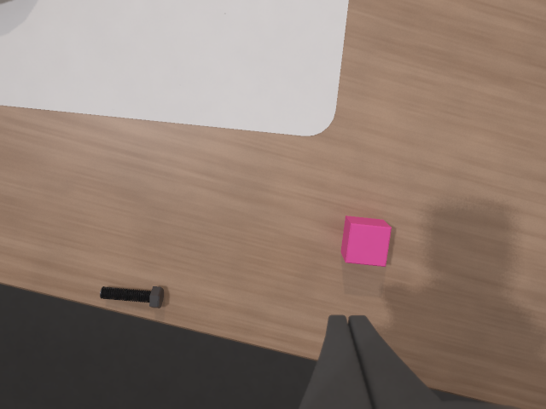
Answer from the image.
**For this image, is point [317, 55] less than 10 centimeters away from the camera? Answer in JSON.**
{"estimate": false}

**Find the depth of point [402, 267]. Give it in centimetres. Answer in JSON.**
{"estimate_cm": 29.0}

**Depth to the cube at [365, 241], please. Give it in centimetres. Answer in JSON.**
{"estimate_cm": 26.3}

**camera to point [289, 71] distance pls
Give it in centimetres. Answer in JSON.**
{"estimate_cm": 27.0}

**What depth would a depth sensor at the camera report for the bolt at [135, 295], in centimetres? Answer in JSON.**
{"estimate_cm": 28.7}

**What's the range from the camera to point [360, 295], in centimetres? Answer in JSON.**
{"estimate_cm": 29.4}

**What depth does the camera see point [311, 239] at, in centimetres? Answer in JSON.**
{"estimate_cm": 28.8}

